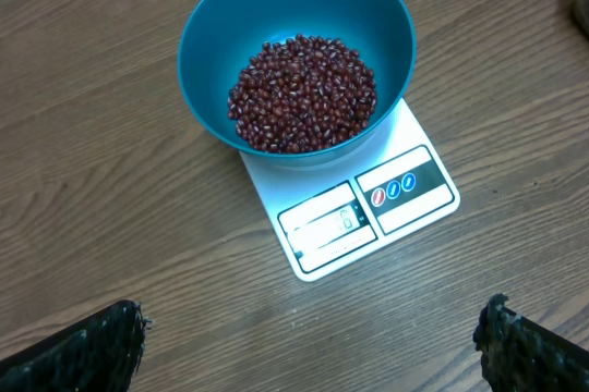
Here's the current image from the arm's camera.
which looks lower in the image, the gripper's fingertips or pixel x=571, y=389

pixel x=571, y=389

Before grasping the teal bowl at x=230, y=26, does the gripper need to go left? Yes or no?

yes

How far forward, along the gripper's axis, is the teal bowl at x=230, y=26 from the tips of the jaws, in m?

around 0.249 m

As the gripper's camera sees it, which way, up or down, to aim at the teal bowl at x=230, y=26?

up

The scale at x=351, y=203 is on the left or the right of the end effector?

right

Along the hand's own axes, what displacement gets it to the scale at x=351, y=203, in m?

0.031 m right; 0.063 m down; 0.194 m forward

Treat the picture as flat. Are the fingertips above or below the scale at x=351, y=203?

below

